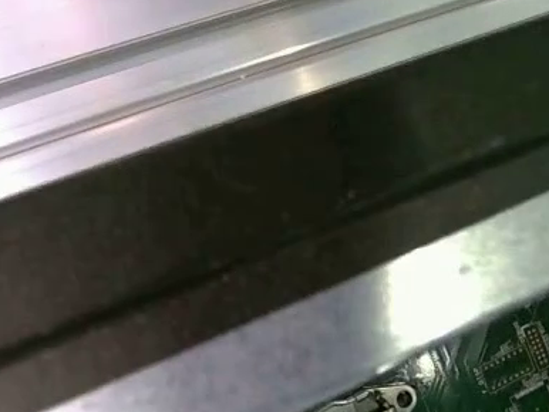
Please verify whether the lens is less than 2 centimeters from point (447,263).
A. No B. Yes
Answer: A
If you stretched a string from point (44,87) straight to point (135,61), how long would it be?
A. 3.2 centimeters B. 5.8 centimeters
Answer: A
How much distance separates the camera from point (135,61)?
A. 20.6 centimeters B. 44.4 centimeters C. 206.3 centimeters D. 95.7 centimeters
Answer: A
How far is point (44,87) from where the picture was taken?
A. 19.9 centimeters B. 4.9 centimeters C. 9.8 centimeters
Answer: A
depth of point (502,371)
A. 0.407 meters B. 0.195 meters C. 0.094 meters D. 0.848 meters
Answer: B
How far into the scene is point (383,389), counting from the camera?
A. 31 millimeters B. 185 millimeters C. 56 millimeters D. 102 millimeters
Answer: B
